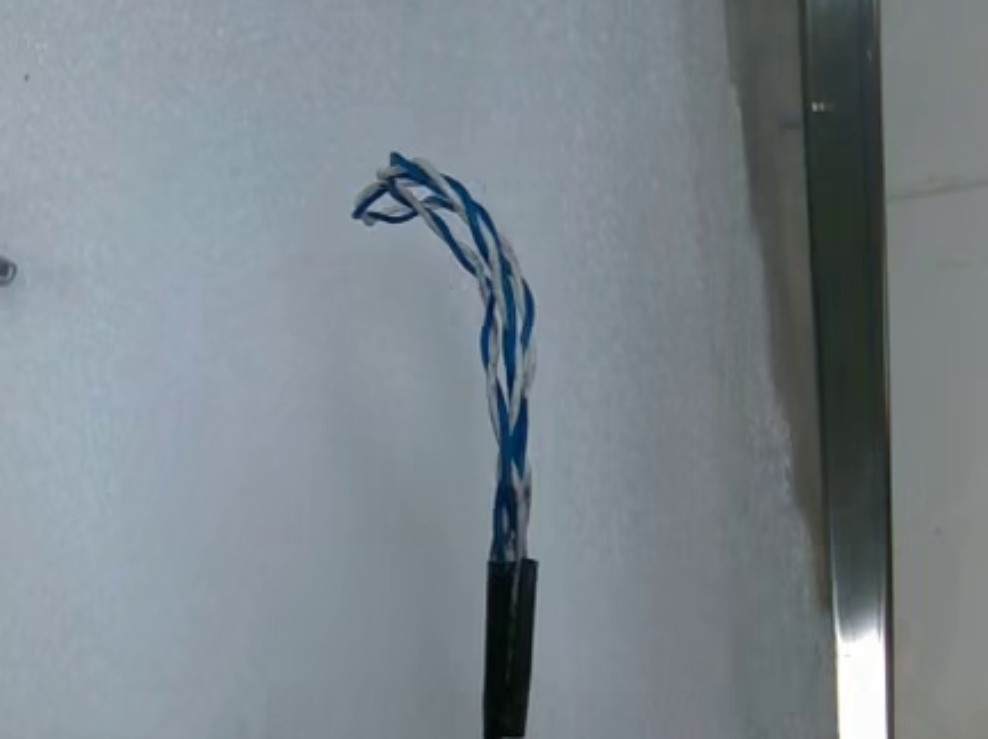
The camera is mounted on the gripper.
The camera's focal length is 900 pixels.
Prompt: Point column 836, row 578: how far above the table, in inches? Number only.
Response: 1.1

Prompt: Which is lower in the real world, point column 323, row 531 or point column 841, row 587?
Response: point column 323, row 531

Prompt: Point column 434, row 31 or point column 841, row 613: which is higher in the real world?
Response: point column 841, row 613

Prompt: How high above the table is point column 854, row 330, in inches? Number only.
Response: 1.1

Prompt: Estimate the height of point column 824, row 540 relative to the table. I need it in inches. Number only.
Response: 1.0

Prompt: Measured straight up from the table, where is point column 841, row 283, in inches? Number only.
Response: 1.1

